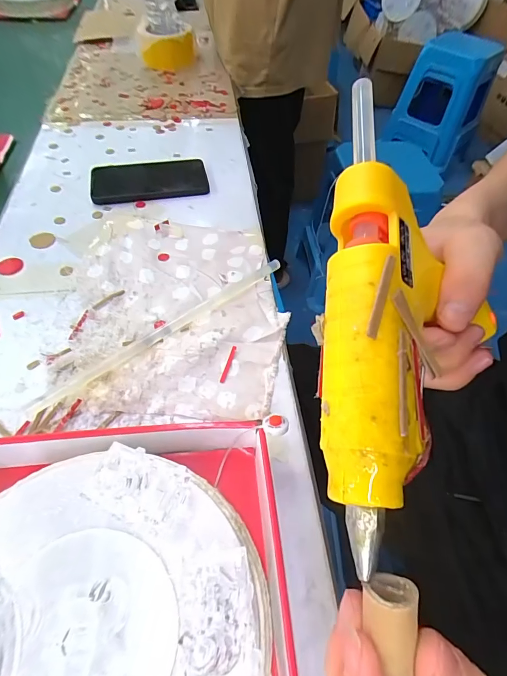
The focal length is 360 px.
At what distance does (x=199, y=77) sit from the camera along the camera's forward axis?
0.737 metres

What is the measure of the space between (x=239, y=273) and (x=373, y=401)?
0.314 metres

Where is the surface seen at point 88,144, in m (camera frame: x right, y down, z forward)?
(-0.266, -0.311, 0.576)

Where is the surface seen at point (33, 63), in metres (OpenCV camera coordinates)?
(-0.664, -0.829, 1.081)

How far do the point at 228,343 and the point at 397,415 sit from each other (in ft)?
0.818

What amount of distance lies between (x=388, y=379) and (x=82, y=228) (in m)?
0.458

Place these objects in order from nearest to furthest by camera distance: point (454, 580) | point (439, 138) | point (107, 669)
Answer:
point (107, 669) < point (454, 580) < point (439, 138)

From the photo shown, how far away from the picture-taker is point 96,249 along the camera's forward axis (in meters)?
0.440

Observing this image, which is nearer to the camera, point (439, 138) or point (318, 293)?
point (318, 293)

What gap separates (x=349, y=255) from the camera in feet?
0.498

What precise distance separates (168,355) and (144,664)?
0.224m

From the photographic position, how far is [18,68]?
109.5 centimetres

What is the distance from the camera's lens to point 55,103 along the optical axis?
64.5cm

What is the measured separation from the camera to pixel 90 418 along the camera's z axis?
318 millimetres

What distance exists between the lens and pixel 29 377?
33.8 cm

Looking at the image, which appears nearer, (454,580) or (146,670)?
(146,670)

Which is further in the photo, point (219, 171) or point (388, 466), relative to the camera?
point (219, 171)

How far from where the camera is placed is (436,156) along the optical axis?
1.834 m

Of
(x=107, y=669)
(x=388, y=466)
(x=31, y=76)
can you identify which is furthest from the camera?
(x=31, y=76)

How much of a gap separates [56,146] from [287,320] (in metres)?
0.489

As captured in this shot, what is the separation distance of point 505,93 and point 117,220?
260.4cm

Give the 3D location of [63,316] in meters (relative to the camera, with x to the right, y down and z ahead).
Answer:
(-0.202, -0.023, 0.380)

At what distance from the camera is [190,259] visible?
17.03 inches
